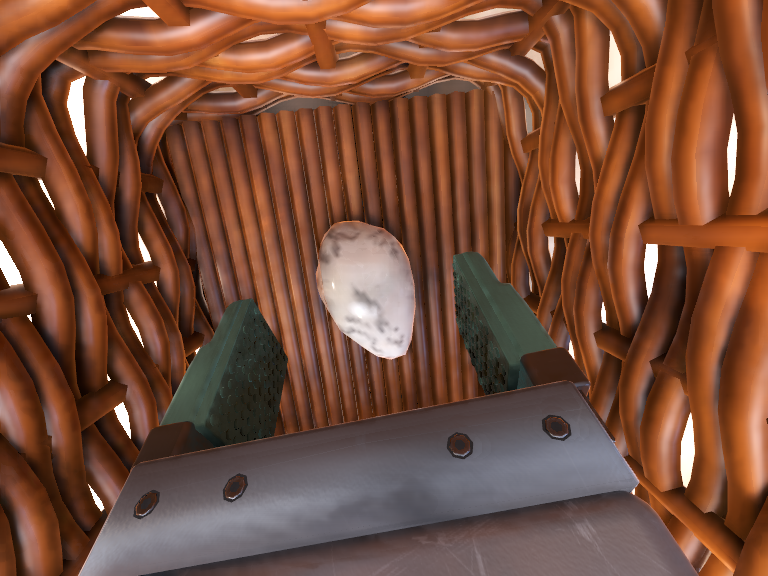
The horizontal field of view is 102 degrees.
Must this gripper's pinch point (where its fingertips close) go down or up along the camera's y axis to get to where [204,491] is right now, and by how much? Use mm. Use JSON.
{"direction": "down", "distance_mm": 29}

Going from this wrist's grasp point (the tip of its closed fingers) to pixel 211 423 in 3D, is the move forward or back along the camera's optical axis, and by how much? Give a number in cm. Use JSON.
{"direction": "back", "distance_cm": 4.8}

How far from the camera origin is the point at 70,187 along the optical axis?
0.122 m

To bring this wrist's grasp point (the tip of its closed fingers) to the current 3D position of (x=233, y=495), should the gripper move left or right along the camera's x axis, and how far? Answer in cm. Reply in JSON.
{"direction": "left", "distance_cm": 1.9}

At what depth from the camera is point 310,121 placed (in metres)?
0.186

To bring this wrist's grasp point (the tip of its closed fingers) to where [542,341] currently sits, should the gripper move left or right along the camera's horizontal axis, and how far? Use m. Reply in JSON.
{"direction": "right", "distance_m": 0.049}

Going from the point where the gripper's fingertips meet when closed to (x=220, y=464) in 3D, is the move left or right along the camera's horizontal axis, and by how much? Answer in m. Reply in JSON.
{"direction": "left", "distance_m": 0.024}

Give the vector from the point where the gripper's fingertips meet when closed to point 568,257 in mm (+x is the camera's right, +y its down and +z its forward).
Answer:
(97, -24, 19)

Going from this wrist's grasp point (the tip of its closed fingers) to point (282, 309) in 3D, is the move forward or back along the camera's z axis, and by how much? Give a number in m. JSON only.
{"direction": "forward", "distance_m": 0.079}

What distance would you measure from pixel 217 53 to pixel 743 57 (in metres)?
0.171

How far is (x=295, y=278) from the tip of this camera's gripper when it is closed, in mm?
91

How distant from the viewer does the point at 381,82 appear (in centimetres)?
17.1

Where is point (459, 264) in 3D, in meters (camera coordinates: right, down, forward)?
(0.027, -0.008, 0.112)

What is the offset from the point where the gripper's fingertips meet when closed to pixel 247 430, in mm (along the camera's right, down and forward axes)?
(-34, 35, -32)

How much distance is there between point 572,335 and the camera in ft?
0.518

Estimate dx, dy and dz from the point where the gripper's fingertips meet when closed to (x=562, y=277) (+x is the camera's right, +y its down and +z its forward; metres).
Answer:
(0.097, -0.015, 0.022)

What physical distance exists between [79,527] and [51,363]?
6.6 centimetres

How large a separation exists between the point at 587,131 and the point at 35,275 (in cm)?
21.6

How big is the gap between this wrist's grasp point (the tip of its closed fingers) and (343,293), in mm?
37

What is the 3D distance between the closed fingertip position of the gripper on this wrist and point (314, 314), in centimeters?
9.0
